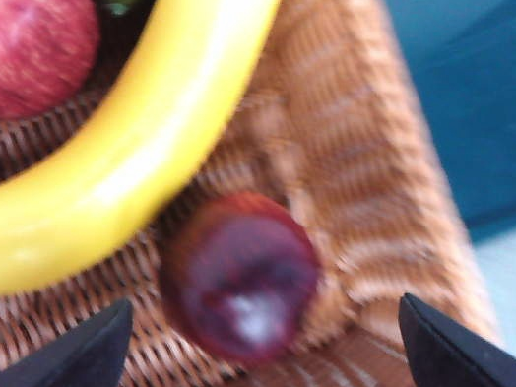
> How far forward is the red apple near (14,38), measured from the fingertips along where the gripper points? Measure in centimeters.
Approx. 4.4cm.
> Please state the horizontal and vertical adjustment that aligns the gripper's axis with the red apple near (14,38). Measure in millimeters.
Left: 80mm, then up: 69mm.
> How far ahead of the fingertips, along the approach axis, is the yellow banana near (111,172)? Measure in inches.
Approx. 1.8in.
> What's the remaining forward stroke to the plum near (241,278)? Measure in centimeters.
Approx. 2.3cm.
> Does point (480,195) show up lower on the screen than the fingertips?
Nope.
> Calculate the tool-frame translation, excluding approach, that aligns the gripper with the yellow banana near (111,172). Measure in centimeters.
Left: 5.6cm, then up: 2.5cm.
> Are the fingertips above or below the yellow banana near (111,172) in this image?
Below.
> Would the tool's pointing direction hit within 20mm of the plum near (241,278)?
Yep.
